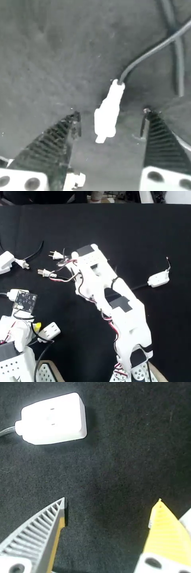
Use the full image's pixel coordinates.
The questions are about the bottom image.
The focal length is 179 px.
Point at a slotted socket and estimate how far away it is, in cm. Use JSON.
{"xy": [52, 419], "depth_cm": 11.6}
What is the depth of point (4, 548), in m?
0.077
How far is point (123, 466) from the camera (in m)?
0.118
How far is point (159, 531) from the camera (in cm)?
8.9
